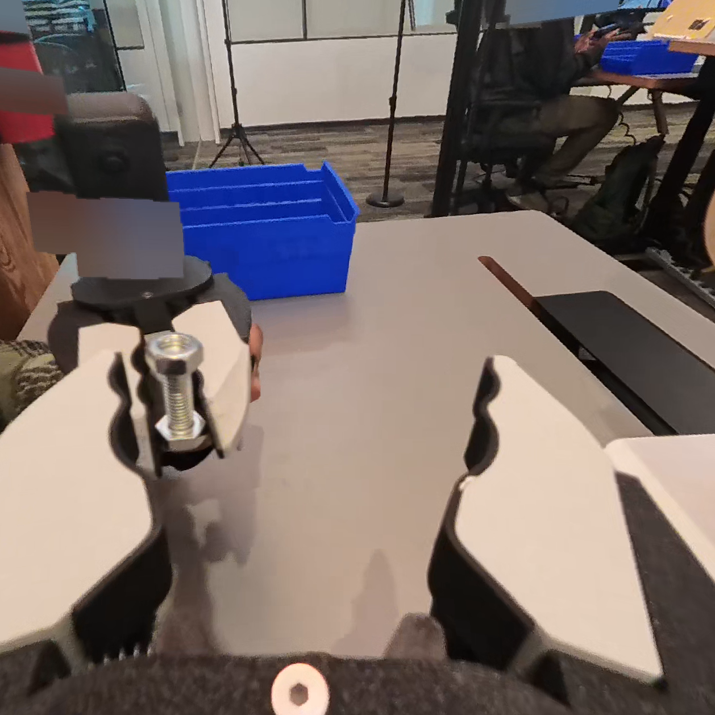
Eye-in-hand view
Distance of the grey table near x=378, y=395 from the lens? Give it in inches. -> 16.7 in
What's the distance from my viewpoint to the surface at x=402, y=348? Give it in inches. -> 19.1 in
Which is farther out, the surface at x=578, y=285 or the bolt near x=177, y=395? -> the surface at x=578, y=285
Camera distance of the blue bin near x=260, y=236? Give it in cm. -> 49.3 cm
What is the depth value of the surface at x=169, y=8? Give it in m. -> 3.823 m
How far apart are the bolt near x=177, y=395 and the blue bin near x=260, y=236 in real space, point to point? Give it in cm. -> 37.4 cm
